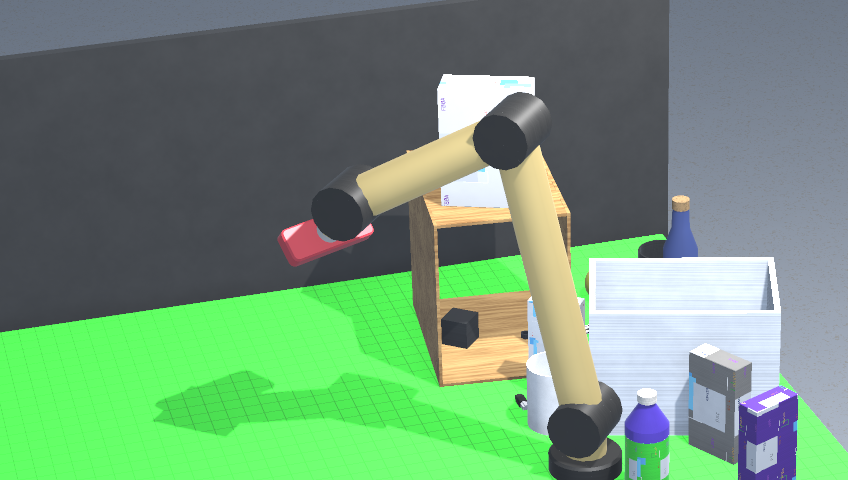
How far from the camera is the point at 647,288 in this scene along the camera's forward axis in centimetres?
411.2

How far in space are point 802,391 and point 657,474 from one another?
5.492ft

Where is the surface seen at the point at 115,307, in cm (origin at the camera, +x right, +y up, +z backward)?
(-55.1, -12.1, -446.1)

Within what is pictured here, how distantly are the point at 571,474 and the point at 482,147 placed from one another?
0.544 metres

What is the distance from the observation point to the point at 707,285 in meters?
4.102

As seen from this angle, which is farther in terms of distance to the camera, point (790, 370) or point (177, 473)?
point (790, 370)

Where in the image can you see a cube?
(460,328)

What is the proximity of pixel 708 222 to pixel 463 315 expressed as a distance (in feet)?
6.650

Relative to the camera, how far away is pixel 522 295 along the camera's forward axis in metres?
4.469

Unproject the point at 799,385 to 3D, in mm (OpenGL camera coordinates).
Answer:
(818, -317, -5445)

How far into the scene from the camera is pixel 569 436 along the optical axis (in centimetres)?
385.1

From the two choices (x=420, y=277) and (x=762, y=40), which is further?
(x=762, y=40)

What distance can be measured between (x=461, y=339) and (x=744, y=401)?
696mm

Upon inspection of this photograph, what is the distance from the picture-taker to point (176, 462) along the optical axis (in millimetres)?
3989

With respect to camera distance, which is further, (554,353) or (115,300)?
(115,300)

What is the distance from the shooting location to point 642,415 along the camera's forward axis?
3784mm

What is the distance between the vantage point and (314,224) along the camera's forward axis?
12.800 feet

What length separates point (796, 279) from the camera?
5.912m
